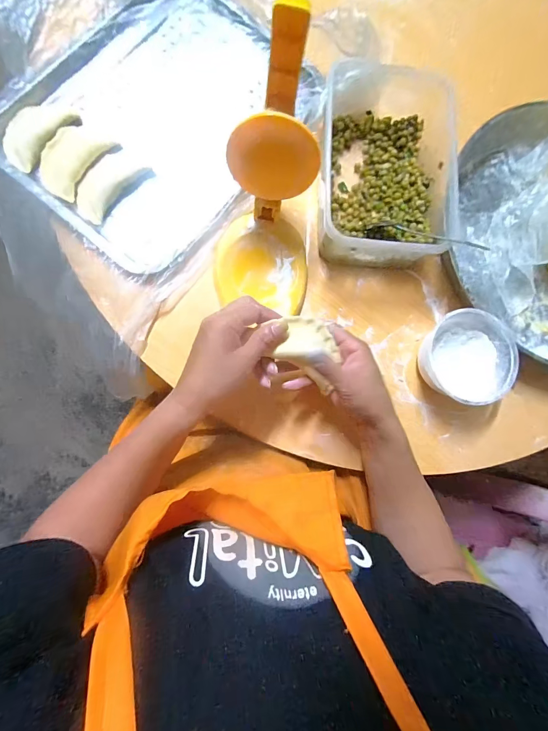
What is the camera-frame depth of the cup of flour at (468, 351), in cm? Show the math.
Opposite edges: (417, 358), (519, 358)
True size parallel to the image plane ≈ 13.0 cm
Size in the image = 519 - 417 = 102 px
Focal length ≈ 330 px
Distance = focal length × true size / size in the image = 330 × 13.0 / 102 = 42.1 cm
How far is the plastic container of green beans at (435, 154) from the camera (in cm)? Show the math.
Opposite edges: (385, 63), (385, 267)
True size parallel to the image plane ≈ 27.3 cm
Size in the image = 267 - 63 = 204 px
Distance = focal length × true size / size in the image = 330 × 27.3 / 204 = 44.2 cm
